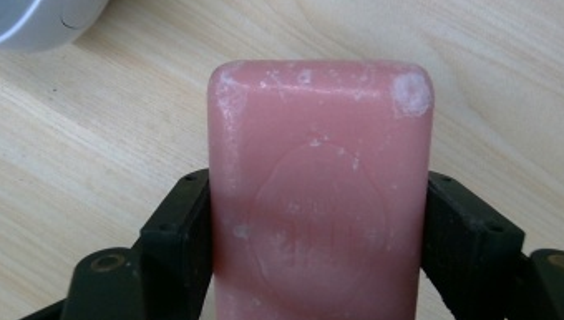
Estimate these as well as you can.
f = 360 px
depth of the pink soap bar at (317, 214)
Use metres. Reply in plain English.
It's 0.078 m away.

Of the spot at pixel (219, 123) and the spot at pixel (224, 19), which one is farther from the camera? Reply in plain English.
It would be the spot at pixel (224, 19).

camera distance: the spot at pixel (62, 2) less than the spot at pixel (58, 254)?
Yep

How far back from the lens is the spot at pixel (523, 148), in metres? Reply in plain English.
0.162 m.

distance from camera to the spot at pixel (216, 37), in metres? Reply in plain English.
The camera is 0.169 m from the spot at pixel (216, 37).

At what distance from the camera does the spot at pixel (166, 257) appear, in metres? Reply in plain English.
It's 0.069 m away.

